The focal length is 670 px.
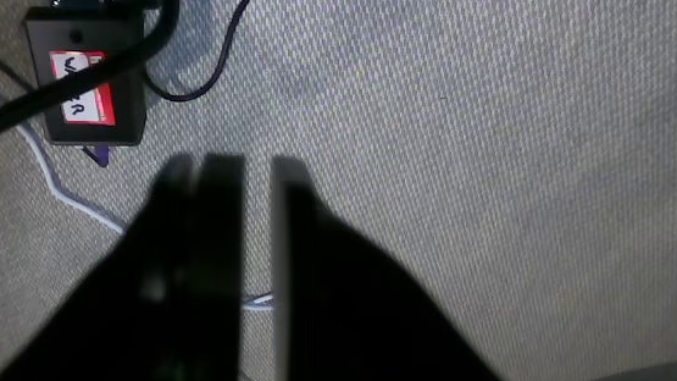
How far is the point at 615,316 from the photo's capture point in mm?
1063

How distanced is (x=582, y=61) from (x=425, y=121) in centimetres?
17.6

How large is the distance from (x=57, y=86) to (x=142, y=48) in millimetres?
88

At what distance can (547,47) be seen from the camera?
77.4 centimetres

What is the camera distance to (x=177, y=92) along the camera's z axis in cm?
73.8

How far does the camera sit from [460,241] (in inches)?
36.52

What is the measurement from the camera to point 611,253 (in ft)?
3.202

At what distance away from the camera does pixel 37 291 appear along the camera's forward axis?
2.820 feet

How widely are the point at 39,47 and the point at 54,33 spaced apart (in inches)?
0.84

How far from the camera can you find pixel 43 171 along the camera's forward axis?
75.4 centimetres

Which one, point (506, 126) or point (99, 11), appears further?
point (506, 126)

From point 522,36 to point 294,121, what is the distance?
0.257 meters

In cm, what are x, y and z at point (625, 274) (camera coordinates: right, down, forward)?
(40.0, 12.3, 100.8)

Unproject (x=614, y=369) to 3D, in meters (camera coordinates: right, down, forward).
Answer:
(0.445, 0.296, 1.143)

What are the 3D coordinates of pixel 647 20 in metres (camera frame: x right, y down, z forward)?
(0.316, -0.174, 0.772)

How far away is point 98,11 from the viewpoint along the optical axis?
607mm

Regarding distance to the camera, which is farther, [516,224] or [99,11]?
[516,224]

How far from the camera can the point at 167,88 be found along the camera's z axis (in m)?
0.731

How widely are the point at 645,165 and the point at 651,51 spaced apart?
0.157 metres

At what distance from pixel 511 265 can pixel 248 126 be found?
43.3 cm
